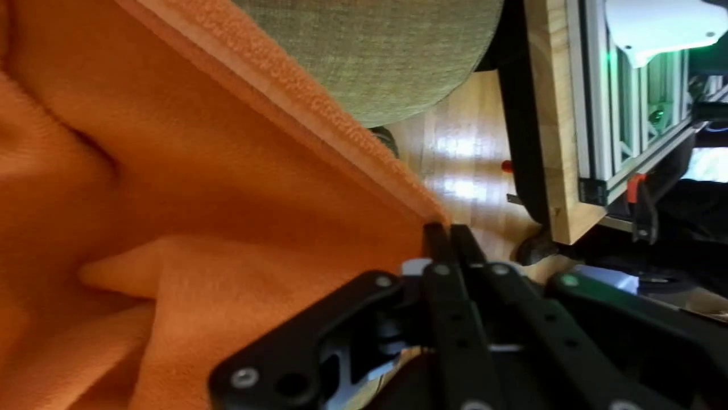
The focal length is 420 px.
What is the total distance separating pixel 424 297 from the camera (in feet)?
0.367

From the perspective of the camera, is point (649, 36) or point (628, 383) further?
point (649, 36)

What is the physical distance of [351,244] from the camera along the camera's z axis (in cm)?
18.4

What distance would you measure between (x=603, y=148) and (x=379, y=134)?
1.048 ft

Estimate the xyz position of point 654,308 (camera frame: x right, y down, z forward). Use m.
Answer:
(0.073, 0.026, 0.107)

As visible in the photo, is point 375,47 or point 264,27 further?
point 375,47

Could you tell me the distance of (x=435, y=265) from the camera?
0.425 feet

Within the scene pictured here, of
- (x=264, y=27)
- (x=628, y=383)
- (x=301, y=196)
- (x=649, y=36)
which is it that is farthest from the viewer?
(x=649, y=36)

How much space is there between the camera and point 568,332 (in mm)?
92

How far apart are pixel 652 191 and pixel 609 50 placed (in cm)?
23.9

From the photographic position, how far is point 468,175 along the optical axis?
5.048 ft

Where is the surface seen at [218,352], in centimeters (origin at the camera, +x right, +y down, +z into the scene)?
(-5.8, 5.7, 16.2)

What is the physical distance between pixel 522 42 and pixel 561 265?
67.66 inches

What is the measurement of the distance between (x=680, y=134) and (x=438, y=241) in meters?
0.691

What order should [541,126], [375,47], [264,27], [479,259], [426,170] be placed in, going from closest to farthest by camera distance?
[479,259] < [264,27] < [375,47] < [541,126] < [426,170]

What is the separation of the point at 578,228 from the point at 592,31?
0.864ft

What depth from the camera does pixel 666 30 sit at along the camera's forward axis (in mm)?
457

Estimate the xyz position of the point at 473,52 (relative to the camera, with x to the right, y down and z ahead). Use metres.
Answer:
(0.119, -0.173, 0.467)

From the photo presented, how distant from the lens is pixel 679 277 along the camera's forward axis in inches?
58.54

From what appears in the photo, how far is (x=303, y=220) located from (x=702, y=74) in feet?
2.425

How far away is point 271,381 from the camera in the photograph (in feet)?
0.275

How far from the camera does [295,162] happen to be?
0.169 meters

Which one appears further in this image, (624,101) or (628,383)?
(624,101)
